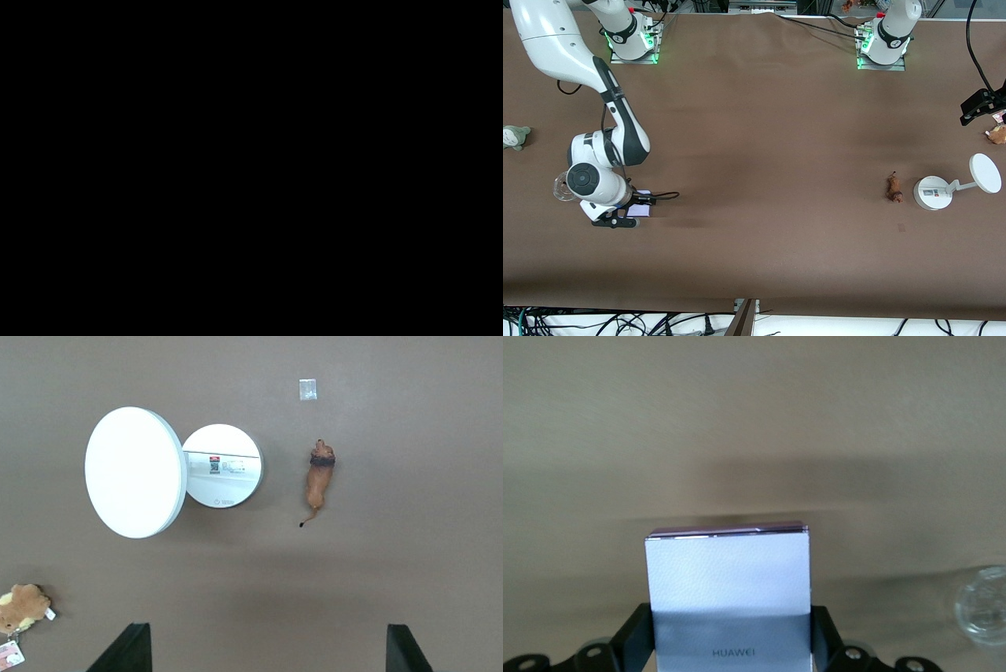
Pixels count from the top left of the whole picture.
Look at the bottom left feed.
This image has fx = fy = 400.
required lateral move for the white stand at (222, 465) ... left
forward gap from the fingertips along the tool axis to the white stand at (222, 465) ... 408 mm
